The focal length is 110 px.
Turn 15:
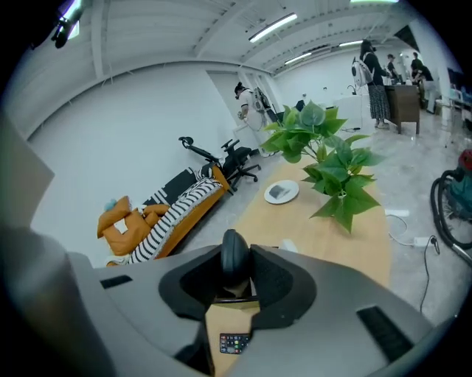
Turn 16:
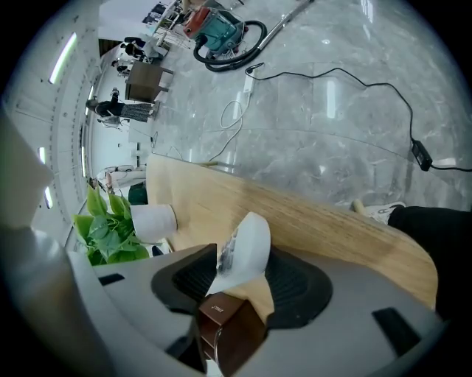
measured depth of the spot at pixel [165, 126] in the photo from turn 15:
1.43m.
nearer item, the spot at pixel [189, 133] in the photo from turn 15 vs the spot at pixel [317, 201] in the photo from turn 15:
The spot at pixel [317, 201] in the photo from turn 15.
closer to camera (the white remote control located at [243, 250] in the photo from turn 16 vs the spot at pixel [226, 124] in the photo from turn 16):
The white remote control located at [243, 250] in the photo from turn 16.
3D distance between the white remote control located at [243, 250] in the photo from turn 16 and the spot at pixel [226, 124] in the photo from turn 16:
0.79m.
